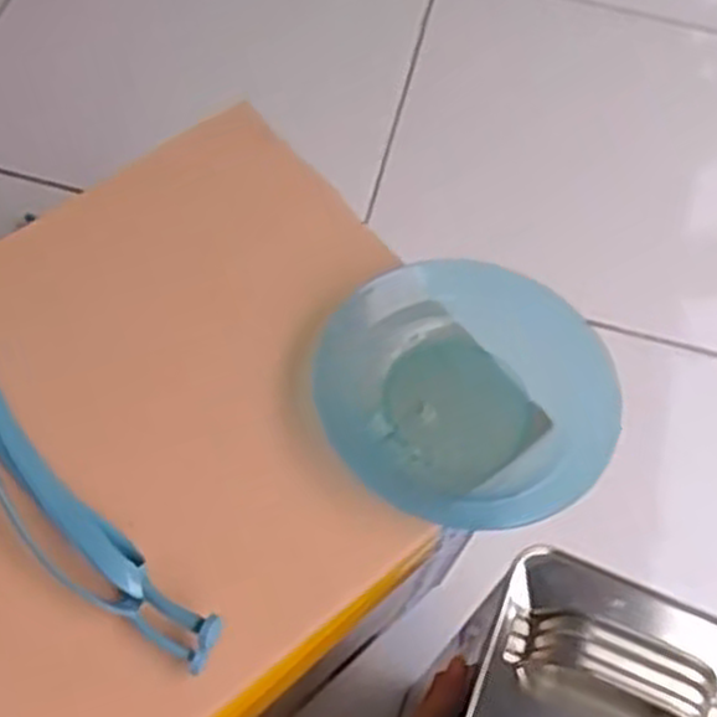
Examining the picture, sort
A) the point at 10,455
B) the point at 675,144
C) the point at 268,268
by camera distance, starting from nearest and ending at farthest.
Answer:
the point at 10,455 → the point at 268,268 → the point at 675,144

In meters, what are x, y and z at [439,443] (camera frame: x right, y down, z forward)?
(0.036, 0.037, 0.410)

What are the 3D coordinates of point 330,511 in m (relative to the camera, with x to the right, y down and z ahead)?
(-0.012, 0.065, 0.395)

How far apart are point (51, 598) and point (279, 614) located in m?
0.090

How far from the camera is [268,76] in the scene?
0.961m

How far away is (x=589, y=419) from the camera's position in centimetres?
40.9

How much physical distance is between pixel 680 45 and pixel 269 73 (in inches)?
16.37

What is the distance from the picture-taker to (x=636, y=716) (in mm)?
394

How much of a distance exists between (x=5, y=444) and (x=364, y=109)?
0.683 metres

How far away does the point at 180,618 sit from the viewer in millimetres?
342

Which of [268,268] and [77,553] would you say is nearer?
[77,553]

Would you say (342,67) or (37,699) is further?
(342,67)

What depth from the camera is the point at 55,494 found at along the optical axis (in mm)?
371

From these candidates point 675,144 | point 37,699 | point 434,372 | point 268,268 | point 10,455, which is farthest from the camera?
point 675,144

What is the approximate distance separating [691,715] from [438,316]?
0.629ft

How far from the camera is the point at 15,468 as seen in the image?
374 millimetres

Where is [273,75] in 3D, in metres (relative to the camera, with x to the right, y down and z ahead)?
(-0.090, -0.300, 0.962)

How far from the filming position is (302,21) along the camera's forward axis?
3.115 ft

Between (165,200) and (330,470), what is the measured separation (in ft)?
0.553

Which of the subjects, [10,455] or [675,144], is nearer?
[10,455]

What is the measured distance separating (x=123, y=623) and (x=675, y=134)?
800mm

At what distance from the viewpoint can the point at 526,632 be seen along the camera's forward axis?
1.267 feet

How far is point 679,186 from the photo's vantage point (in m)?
0.957
